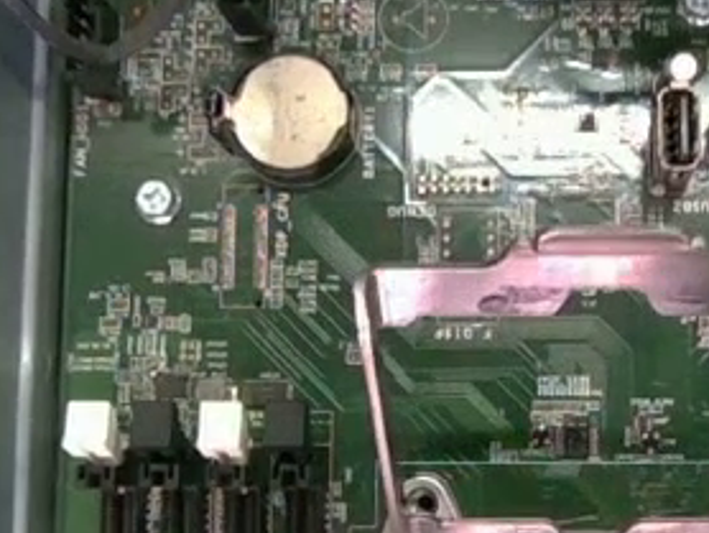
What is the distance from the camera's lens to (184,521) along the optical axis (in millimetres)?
171

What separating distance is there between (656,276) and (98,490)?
0.100 m

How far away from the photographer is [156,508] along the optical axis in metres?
0.172

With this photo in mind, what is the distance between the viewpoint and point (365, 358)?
174 mm

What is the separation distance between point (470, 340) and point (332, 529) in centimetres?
3.9

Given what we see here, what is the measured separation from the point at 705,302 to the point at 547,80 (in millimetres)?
48

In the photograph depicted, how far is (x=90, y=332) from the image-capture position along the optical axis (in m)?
0.184

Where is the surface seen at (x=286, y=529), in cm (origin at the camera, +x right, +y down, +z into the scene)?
(-1.1, 4.4, 16.9)

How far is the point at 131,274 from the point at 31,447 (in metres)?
0.033

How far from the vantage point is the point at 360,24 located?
0.611ft

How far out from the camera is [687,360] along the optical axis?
0.542ft

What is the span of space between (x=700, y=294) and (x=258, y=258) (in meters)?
0.076

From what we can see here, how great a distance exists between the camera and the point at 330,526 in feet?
0.557

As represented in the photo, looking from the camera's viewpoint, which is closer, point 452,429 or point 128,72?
point 452,429

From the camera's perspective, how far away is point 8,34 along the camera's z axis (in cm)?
17.8

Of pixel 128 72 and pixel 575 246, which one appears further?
pixel 128 72

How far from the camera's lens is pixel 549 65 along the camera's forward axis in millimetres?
179

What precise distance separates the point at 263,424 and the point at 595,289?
0.059 m

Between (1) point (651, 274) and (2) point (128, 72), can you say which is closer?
(1) point (651, 274)

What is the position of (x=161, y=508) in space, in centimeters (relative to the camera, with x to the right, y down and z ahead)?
(-3.1, 4.0, 17.2)

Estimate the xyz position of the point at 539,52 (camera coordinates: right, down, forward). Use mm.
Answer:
(33, -38, 180)
